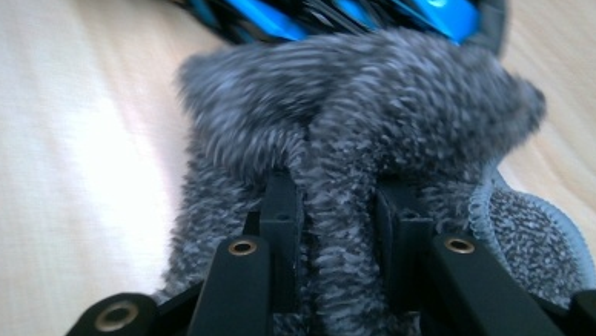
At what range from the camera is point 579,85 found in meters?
0.147

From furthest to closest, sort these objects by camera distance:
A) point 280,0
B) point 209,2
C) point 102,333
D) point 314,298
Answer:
point 209,2, point 280,0, point 314,298, point 102,333

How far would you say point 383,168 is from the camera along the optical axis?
0.286 feet

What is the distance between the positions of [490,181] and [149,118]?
0.386 feet

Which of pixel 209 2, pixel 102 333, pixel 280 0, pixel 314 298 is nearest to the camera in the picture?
pixel 102 333

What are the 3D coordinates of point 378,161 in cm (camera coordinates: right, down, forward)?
(2.1, -0.2, 8.6)

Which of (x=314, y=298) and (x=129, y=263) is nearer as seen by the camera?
(x=314, y=298)

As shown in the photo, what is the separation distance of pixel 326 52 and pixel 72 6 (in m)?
0.119

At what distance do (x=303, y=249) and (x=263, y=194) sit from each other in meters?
0.022

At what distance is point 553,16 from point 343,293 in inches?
6.92

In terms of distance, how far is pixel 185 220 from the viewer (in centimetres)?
9.7

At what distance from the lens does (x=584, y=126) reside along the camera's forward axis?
0.460ft

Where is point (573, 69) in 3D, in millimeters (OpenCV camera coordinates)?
(127, -45, 150)

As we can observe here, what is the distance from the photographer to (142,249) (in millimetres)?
111

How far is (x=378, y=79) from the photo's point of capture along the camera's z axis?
0.086m

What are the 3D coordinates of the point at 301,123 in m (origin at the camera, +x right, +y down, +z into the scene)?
(0.001, -0.012, 0.091)

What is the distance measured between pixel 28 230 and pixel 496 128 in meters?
0.147

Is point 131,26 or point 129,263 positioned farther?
point 131,26

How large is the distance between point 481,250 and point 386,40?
0.058 m

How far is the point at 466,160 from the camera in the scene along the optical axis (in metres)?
0.090

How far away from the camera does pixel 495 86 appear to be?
0.088 m

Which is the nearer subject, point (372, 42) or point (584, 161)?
point (372, 42)

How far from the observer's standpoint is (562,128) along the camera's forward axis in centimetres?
13.9
